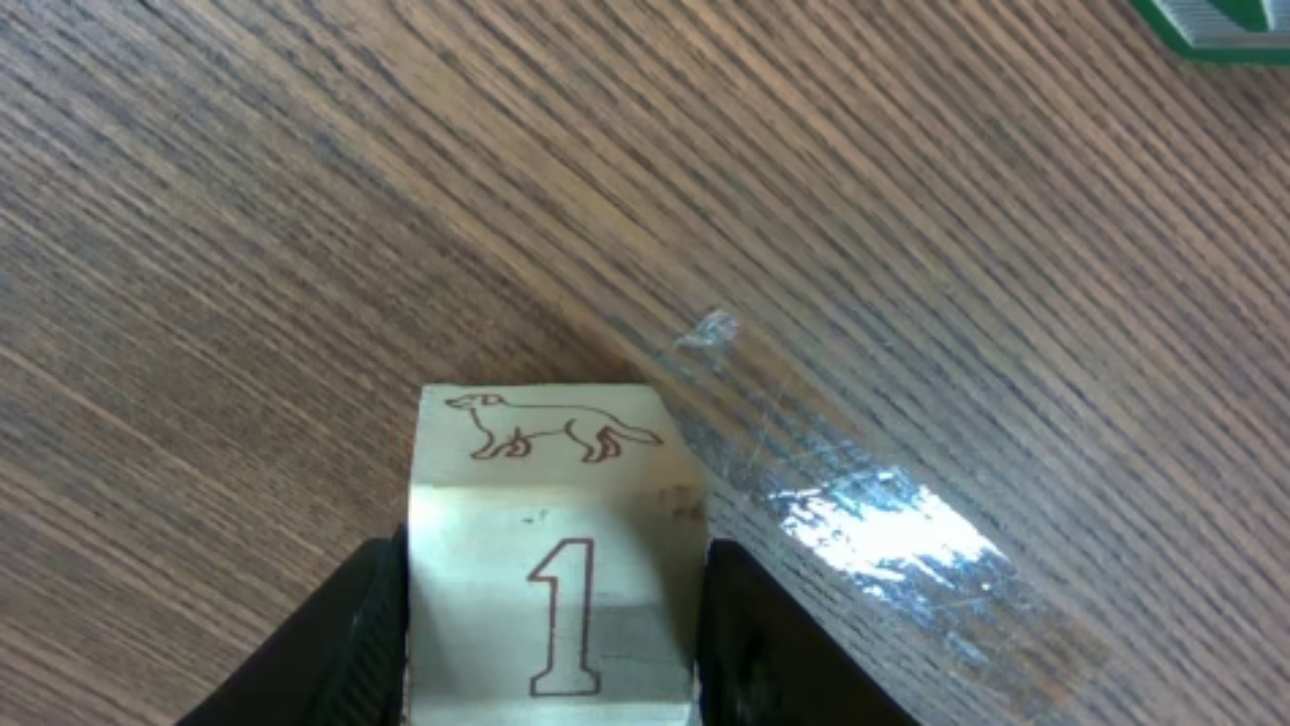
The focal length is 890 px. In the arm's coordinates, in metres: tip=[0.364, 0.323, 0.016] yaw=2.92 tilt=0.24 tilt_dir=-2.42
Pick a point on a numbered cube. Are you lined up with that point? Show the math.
Numbered cube: pixel (553, 520)
Where the gripper would land: (553, 581)
Error right in the image ≈ -0.001 m
Error up in the image ≈ 0.010 m
Image right, in the arm's axes = (cos(yaw), sin(yaw)) = (cos(2.92), sin(2.92)) = (-0.976, 0.220)
Image up, in the arm's axes = (-sin(yaw), cos(yaw)) = (-0.220, -0.976)
Move = error right × image right + error up × image up = -0.001 × (-0.976, 0.220) + 0.010 × (-0.220, -0.976) = (-0.001, -0.010) m
Target = tip + move = (0.364, 0.323) + (-0.001, -0.010) = (0.363, 0.313) m
Length of the move = √((-0.001)² + (-0.010)²) = 0.010 m
Lined up (within 0.02 m)? 0.010 < 0.02, so yes
